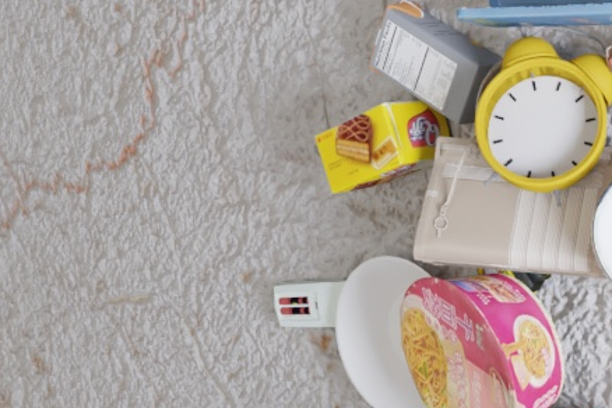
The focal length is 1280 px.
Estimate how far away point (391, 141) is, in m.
1.230
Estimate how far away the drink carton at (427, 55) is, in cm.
122.1
